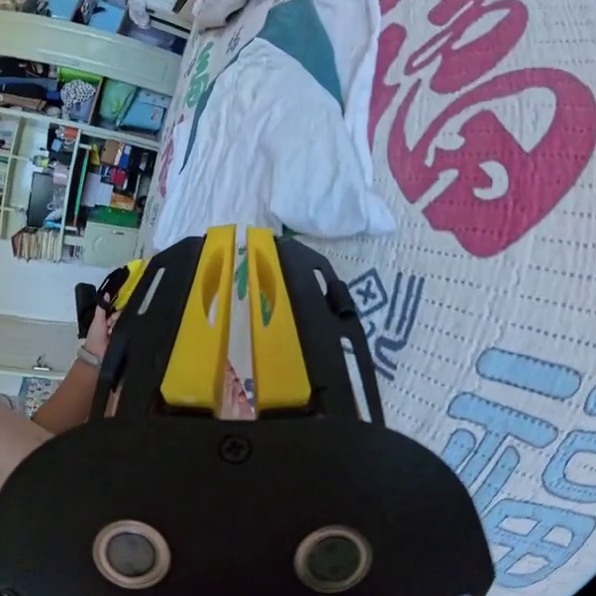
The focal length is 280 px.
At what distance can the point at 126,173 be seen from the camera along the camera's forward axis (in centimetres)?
213.7

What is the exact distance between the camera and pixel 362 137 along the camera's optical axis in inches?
7.26

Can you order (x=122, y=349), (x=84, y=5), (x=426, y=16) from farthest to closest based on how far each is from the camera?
(x=84, y=5) → (x=426, y=16) → (x=122, y=349)

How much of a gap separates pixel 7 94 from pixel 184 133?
2.30 metres

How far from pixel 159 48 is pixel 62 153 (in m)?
1.31

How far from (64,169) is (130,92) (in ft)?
2.95

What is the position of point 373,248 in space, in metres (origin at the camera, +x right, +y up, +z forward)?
(0.052, 0.031, 0.187)

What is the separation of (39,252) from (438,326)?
2.84 meters

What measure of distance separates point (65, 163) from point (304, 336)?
108.19 inches

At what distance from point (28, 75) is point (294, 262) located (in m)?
2.91

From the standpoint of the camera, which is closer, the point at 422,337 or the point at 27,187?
the point at 422,337

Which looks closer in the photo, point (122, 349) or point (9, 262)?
point (122, 349)

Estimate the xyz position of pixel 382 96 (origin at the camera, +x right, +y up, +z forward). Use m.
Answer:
(0.071, 0.142, 0.170)

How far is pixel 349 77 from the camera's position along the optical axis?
190 mm

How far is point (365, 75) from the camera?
175 mm

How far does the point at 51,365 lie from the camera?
6.407 ft

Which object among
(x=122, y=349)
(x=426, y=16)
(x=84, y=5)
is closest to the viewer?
(x=122, y=349)

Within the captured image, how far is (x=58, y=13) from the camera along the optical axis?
2.826 ft

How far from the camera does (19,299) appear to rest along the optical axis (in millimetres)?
2050

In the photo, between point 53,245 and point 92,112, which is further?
point 53,245

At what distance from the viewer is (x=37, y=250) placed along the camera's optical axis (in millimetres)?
1726

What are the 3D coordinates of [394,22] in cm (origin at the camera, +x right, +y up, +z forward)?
(9.4, 20.9, 14.9)

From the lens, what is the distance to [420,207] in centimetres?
16.0
